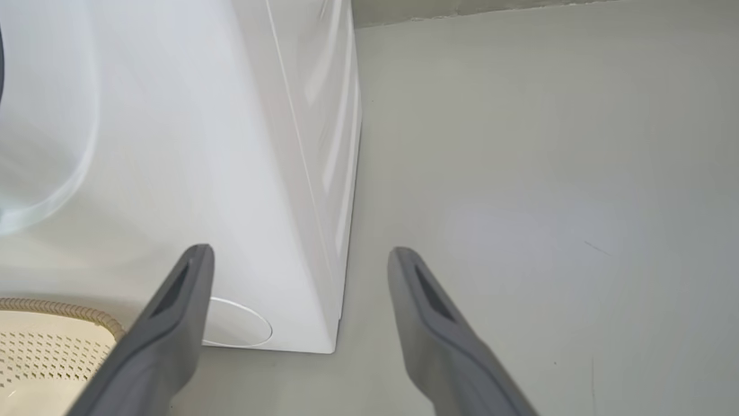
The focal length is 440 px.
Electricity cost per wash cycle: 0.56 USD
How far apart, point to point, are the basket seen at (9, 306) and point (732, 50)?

Roughly 102.5 centimetres

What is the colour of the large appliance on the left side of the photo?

The large appliance is white.

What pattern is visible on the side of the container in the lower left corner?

Rows of small holes

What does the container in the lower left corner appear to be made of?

Apparently plastic

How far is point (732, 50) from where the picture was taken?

Roughly 73.6 centimetres

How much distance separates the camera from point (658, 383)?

Roughly 43.3 centimetres

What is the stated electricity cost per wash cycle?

The stated electricity cost is 0.56 USD per wash cycle.

